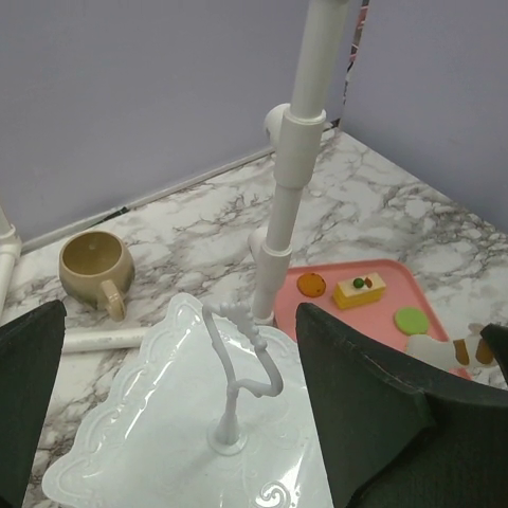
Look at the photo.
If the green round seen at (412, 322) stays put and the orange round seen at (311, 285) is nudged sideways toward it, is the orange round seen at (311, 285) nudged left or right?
Right.
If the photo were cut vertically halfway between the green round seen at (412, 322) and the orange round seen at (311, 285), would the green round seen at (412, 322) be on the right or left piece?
Right.
